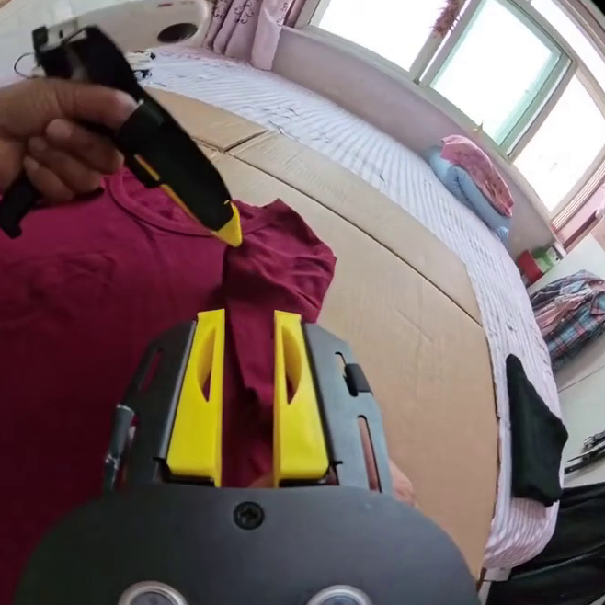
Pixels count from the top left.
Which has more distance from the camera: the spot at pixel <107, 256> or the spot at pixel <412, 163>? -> spot at pixel <412, 163>
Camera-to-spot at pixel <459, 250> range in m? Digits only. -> 1.16
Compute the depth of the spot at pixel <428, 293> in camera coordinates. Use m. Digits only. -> 0.67
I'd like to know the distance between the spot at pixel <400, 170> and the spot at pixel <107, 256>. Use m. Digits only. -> 1.69
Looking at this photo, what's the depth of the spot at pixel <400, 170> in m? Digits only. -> 1.49
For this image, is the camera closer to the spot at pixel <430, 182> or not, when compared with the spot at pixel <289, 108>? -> no
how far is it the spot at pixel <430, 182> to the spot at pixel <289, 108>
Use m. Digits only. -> 1.17
